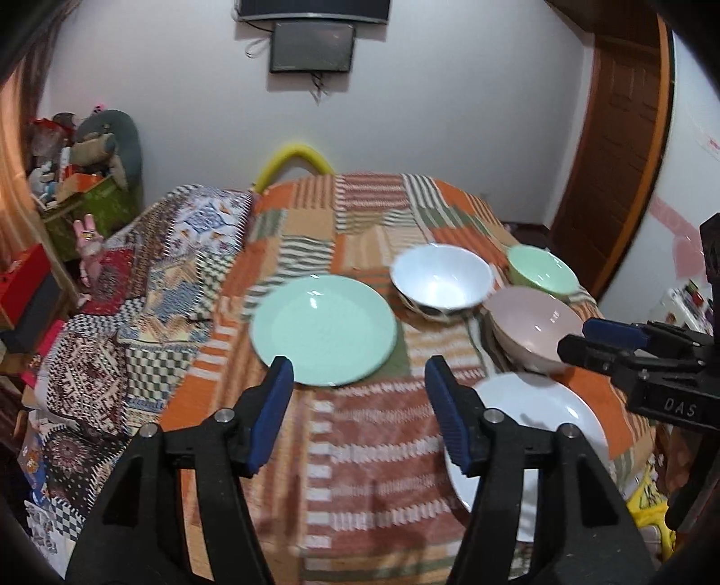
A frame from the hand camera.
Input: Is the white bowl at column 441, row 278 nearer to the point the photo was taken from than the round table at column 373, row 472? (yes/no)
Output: no
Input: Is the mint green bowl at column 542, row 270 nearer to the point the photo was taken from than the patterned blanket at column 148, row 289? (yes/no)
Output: yes
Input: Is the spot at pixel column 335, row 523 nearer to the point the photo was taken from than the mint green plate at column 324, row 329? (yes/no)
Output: yes
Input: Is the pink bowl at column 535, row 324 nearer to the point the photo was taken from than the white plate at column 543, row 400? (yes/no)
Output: no
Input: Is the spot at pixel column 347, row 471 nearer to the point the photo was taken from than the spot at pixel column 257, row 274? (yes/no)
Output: yes
